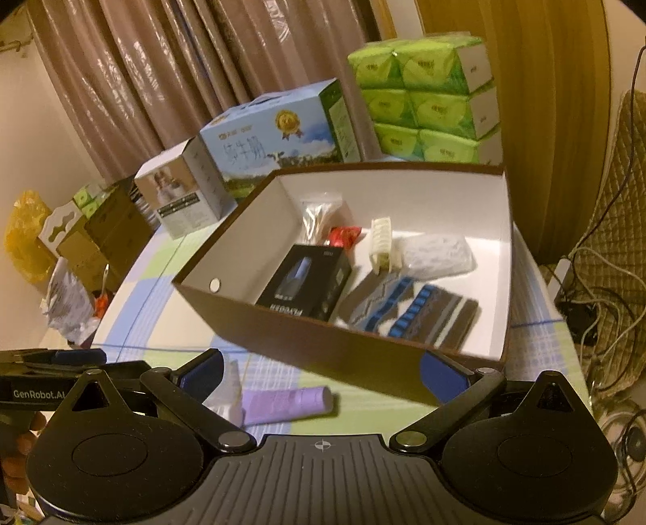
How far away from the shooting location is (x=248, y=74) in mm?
1146

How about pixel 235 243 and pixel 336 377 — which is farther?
pixel 235 243

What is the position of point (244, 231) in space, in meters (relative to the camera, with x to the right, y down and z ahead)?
(-0.110, -0.070, 0.416)

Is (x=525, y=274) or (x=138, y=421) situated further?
(x=525, y=274)

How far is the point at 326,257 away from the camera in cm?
38.2

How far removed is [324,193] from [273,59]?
1.11m

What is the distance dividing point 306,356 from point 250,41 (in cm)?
140.0

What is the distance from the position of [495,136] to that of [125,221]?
147.7 centimetres

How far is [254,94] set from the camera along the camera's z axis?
4.024ft

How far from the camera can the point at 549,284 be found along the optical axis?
0.53 meters

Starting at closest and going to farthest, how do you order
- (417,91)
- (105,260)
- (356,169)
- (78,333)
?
(356,169), (417,91), (78,333), (105,260)

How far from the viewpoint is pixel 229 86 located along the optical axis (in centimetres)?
117.3

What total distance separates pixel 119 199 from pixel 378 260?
139.0 cm

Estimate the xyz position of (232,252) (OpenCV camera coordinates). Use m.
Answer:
(-0.122, -0.039, 0.403)

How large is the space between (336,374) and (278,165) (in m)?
0.42

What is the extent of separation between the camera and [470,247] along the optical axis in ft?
1.23

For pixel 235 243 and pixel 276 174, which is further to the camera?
pixel 276 174

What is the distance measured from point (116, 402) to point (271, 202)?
426 millimetres

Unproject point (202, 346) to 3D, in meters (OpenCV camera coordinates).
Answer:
(-0.173, 0.095, 0.408)

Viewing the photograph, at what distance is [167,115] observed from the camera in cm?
126.3

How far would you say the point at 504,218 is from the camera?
30.7 cm

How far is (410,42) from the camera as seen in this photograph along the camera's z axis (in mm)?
369

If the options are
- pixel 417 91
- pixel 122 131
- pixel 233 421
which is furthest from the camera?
pixel 122 131
